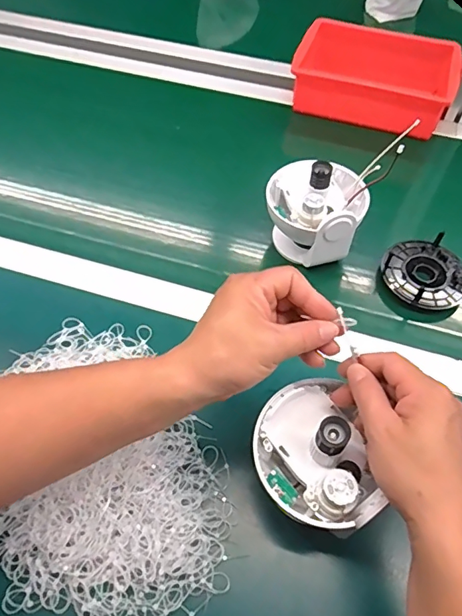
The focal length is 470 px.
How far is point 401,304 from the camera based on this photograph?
548 mm

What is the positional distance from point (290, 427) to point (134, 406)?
5.49 inches

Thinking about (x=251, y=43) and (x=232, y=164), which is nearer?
(x=232, y=164)

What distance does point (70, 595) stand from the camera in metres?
0.375

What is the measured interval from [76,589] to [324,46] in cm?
82.3

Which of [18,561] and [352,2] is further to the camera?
[352,2]

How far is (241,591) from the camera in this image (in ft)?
1.259

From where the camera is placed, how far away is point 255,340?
0.322m

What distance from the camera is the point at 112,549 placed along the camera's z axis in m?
0.385

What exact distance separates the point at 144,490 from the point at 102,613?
94 millimetres

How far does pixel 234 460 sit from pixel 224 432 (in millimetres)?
28

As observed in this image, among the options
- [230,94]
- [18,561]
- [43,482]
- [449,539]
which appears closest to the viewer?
[449,539]

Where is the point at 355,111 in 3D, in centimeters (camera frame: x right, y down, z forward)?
(19.3, -30.3, 71.8)

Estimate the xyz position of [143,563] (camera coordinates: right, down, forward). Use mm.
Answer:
(-71, 207, 381)

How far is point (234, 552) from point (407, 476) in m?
0.182

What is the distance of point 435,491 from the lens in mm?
284

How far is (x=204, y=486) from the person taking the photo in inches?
16.61

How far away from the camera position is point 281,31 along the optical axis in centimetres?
111.1

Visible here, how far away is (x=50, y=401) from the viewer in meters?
0.319

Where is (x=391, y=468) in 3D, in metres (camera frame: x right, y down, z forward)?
(0.104, 0.103, 0.300)

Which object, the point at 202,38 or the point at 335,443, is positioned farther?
the point at 202,38

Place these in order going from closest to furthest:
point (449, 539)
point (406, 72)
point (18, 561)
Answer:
1. point (449, 539)
2. point (18, 561)
3. point (406, 72)

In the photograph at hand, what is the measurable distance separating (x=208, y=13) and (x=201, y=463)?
3.258 ft
